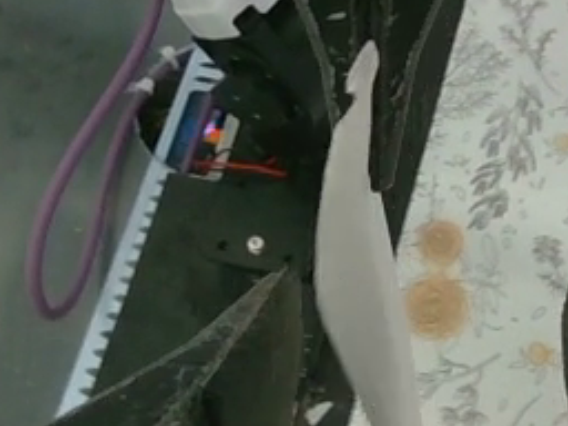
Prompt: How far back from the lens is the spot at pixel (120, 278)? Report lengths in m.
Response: 0.535 m

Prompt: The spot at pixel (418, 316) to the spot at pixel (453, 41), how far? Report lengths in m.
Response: 0.192 m

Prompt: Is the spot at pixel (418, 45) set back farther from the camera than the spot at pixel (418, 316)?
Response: no

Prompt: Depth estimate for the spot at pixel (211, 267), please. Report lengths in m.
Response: 0.527 m

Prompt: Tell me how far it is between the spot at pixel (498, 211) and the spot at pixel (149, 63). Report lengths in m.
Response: 0.247 m

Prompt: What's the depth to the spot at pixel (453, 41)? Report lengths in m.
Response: 0.572 m

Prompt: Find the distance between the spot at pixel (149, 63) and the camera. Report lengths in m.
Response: 0.591 m

